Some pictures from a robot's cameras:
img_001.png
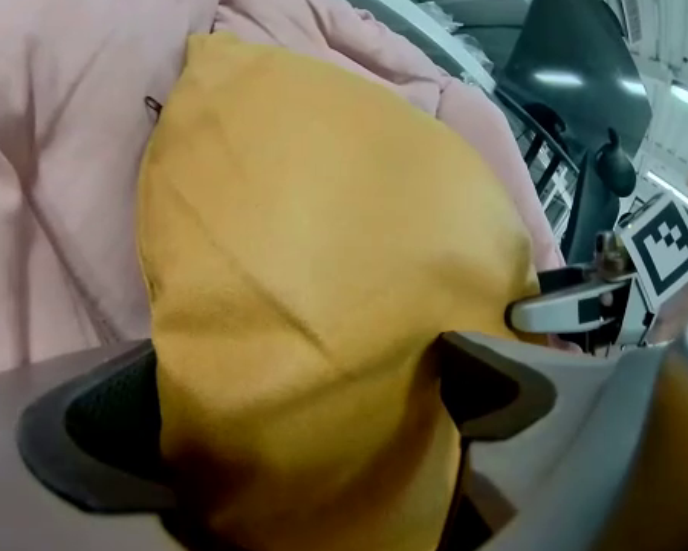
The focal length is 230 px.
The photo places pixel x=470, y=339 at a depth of 10.1 cm.
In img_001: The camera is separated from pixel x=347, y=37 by 17.3 cm.
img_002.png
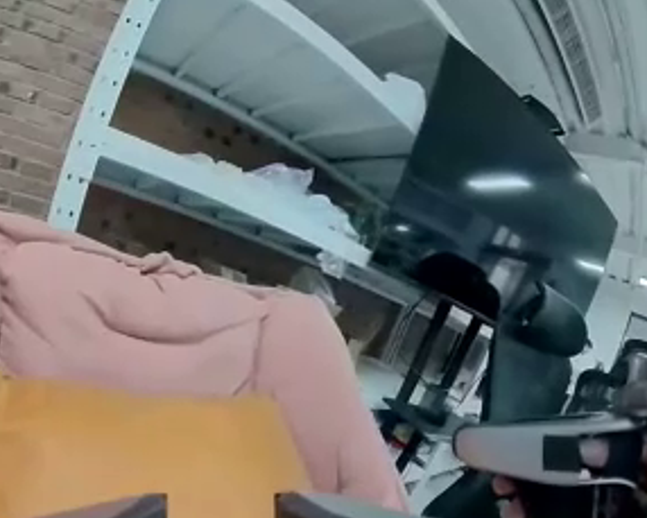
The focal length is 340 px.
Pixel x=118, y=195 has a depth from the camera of 107.3 cm.
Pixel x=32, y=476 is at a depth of 15.2 cm.
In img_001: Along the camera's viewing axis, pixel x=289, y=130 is 8.8 cm out.
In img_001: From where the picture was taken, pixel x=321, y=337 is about 9.0 cm away.
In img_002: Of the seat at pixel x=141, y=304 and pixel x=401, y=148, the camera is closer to the seat at pixel x=141, y=304.
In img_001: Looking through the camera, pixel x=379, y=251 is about 10.7 cm away.
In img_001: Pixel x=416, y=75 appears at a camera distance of 24.8 cm.
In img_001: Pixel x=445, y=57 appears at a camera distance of 46.0 cm.
